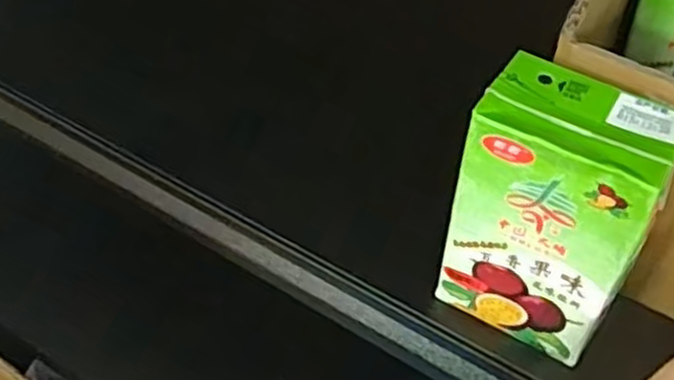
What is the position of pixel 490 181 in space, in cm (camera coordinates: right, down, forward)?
(5.4, -0.3, 26.1)

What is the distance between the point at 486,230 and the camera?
0.277 m

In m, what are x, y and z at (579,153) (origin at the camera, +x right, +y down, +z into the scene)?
(0.076, -0.012, 0.232)

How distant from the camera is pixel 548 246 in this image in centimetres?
26.7

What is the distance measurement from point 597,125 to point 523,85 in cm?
2.8

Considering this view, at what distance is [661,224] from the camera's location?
0.289 metres

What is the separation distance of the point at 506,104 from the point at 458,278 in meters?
0.084

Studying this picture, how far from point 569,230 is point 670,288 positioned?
3.19 inches

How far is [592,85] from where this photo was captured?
0.253 m

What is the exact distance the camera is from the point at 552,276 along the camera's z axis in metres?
0.273

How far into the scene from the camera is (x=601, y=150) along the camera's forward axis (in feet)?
0.765

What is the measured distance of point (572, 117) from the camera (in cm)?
24.6

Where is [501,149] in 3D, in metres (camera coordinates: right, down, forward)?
(0.055, -0.014, 0.248)

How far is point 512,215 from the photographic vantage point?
0.266m

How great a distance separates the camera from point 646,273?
1.009 feet
